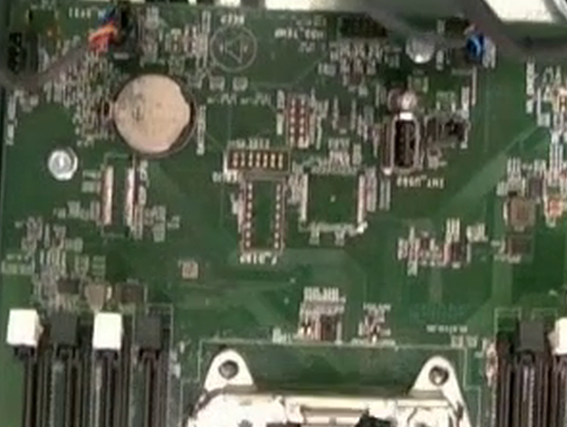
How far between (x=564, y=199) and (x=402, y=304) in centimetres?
5.3

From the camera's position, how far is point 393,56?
8.06 inches

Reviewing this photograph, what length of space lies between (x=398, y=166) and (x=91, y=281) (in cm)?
8.7

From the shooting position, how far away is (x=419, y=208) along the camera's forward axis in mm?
207

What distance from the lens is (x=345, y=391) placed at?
0.681 ft

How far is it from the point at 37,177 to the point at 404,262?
10.1 cm

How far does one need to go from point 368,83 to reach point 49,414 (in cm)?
12.1

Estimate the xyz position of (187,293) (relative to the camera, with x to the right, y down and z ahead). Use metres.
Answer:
(-0.026, 0.021, 0.206)

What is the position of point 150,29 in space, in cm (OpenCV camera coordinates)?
(-3.6, -5.0, 20.3)

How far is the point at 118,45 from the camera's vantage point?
19.0cm

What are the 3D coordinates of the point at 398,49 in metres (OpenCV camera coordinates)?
(0.032, -0.045, 0.205)

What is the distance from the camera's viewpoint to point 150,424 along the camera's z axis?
8.09 inches

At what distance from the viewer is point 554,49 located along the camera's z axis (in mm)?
193

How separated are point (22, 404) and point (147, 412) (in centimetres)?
3.3

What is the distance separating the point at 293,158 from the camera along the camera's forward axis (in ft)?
0.674

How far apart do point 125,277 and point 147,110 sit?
45mm

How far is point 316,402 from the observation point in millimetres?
203

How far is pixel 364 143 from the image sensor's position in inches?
8.10
